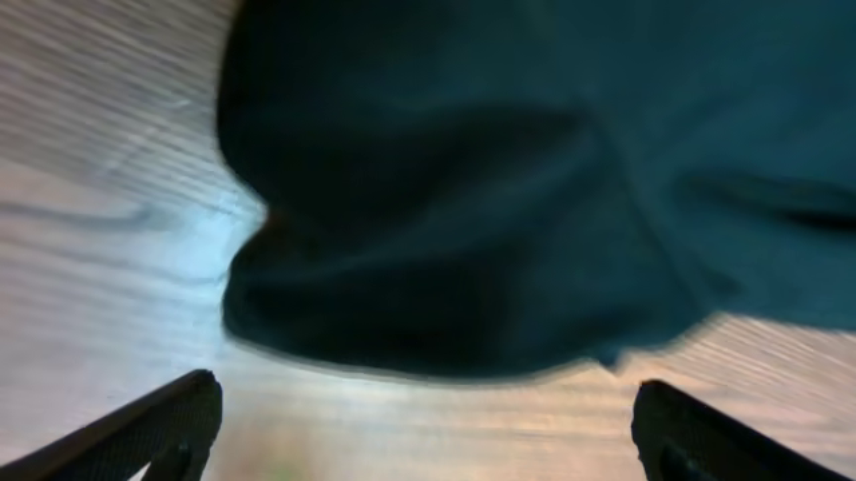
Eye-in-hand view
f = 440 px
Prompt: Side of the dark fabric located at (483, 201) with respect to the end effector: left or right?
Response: right

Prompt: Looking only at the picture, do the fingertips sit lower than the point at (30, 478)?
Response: nope

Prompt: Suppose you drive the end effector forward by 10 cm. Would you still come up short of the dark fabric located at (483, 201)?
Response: nope

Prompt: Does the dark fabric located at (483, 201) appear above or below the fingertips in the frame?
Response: above

